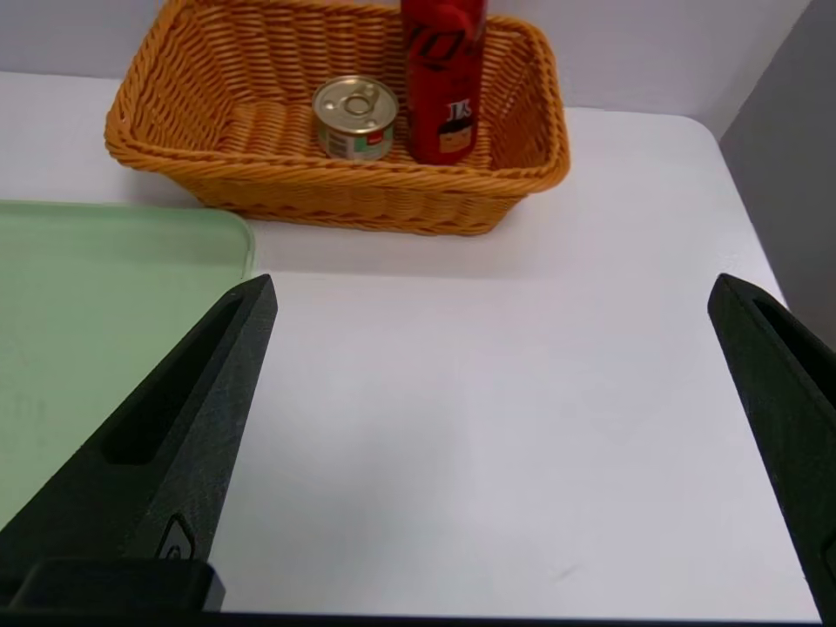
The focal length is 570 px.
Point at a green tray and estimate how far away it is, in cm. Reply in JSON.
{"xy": [43, 297], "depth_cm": 37.4}
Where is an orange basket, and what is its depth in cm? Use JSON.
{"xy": [211, 116], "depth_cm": 45.1}
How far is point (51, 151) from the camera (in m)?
0.448
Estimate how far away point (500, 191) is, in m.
0.353
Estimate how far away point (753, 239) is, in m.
0.472
